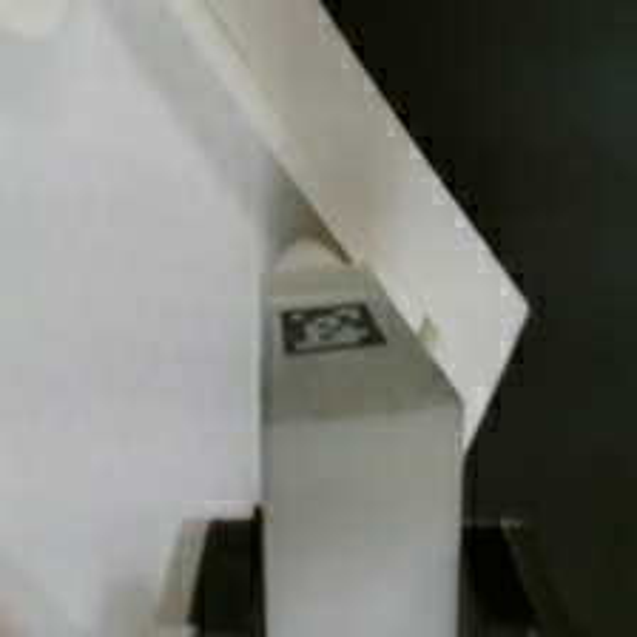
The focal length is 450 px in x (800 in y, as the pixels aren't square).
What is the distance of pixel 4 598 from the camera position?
0.162 m

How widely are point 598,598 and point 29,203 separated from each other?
22.6 centimetres

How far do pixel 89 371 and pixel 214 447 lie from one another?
0.045m

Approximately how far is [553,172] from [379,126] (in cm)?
7.4

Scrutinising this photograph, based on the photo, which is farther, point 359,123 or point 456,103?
point 456,103

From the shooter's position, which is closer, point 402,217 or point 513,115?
point 402,217

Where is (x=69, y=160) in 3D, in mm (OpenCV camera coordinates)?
(-84, -28, 149)

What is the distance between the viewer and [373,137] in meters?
0.130

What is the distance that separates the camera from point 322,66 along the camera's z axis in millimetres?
127

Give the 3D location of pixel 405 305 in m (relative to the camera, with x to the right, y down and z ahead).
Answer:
(0.025, -0.001, 0.136)

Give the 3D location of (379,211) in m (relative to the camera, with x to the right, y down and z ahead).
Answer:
(0.017, -0.017, 0.132)

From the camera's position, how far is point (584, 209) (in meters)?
0.164

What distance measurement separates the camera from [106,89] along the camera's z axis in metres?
0.148

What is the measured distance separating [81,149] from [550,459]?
179 millimetres

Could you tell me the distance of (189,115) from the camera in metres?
0.150

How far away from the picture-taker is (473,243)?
0.444ft

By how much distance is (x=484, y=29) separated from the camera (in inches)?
6.14

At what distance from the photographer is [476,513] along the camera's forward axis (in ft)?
0.565

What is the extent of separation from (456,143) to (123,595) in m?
0.151

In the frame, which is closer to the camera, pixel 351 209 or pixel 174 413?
pixel 351 209

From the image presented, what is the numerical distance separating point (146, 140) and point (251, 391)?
2.33 inches
